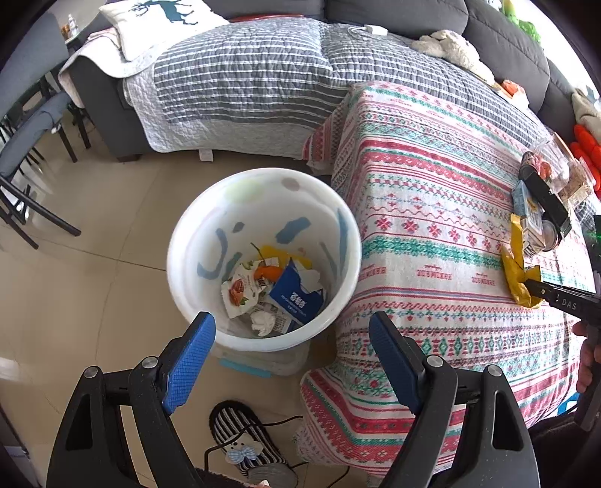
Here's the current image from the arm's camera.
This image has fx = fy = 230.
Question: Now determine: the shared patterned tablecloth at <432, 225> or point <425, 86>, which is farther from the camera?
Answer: point <425, 86>

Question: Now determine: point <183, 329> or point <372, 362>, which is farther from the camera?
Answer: point <183, 329>

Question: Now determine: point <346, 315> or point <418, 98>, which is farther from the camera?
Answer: point <418, 98>

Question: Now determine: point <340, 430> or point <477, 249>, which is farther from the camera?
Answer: point <477, 249>

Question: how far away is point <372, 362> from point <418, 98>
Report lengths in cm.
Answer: 43.2 centimetres

